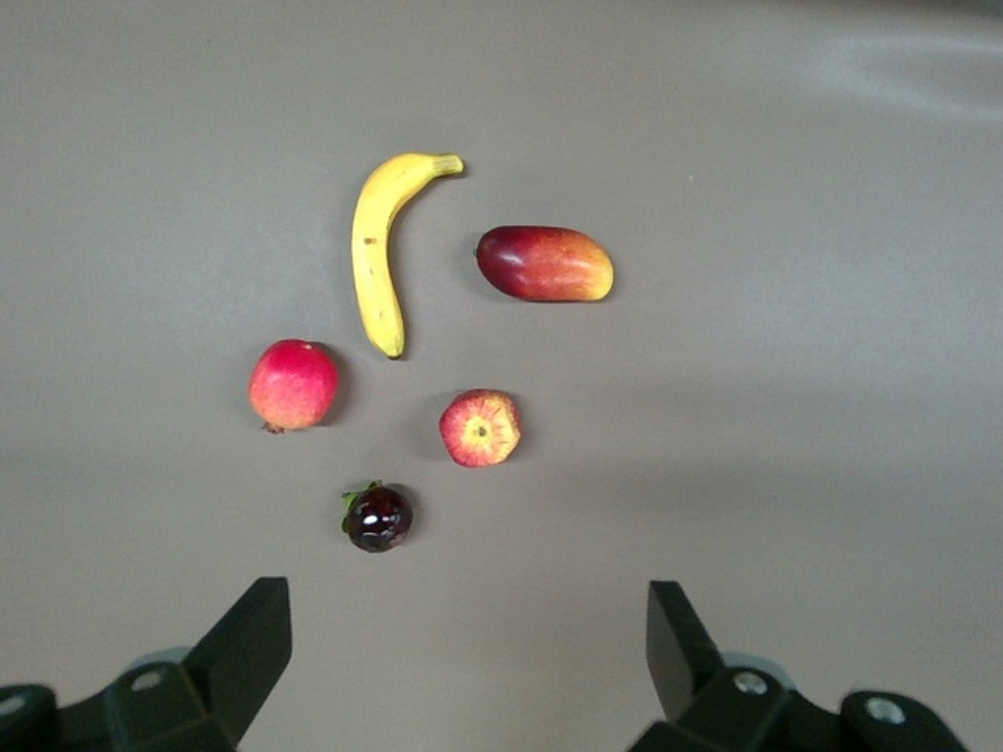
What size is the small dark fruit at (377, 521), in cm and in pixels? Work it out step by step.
Physical size ≈ 6.4 cm
Opposite edges: (377, 481), (377, 552)
Size in the image = 552 - 481 = 71 px
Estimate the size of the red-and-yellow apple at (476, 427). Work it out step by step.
Physical size ≈ 7.0 cm
Opposite edges: (439, 427), (519, 427)
Size in the image = 519 - 439 = 80 px
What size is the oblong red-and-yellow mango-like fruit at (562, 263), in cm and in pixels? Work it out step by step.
Physical size ≈ 11.7 cm
Opposite edges: (478, 263), (611, 263)
Size in the image = 611 - 478 = 133 px
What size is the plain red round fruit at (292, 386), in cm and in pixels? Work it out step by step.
Physical size ≈ 9.0 cm
Opposite edges: (270, 431), (314, 343)
Size in the image = √((314 - 270)² + (431 - 343)²) = 98 px
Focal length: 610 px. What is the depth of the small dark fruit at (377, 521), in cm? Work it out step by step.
Depth = focal length × physical size / size in the image = 610 × 6.4 / 71 = 55.0 cm
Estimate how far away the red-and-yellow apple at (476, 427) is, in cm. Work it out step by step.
Depth = focal length × physical size / size in the image = 610 × 7.0 / 80 = 53.4 cm
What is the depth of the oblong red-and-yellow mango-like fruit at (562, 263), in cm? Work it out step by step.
Depth = focal length × physical size / size in the image = 610 × 11.7 / 133 = 53.7 cm
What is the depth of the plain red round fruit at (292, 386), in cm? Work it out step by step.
Depth = focal length × physical size / size in the image = 610 × 9.0 / 98 = 56.0 cm
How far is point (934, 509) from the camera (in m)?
0.589
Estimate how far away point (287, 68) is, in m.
0.557
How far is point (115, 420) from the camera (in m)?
0.588
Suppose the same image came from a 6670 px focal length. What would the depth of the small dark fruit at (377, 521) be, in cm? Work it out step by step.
Depth = focal length × physical size / size in the image = 6670 × 6.4 / 71 = 601.2 cm
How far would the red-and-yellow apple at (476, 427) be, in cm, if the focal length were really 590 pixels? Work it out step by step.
Depth = focal length × physical size / size in the image = 590 × 7.0 / 80 = 51.6 cm
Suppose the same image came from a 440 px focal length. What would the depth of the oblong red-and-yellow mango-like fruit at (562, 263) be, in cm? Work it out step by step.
Depth = focal length × physical size / size in the image = 440 × 11.7 / 133 = 38.7 cm
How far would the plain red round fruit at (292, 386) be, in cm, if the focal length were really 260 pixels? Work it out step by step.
Depth = focal length × physical size / size in the image = 260 × 9.0 / 98 = 23.9 cm
